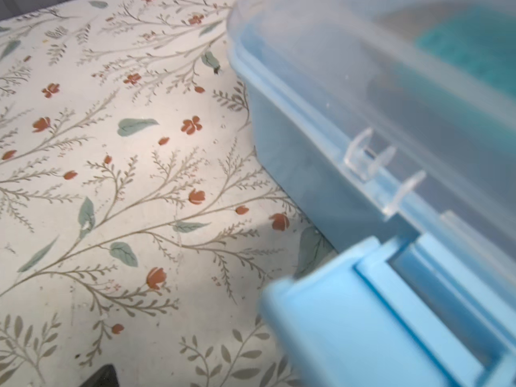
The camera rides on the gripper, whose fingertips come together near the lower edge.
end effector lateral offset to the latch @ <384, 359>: 1.4 inches to the right.
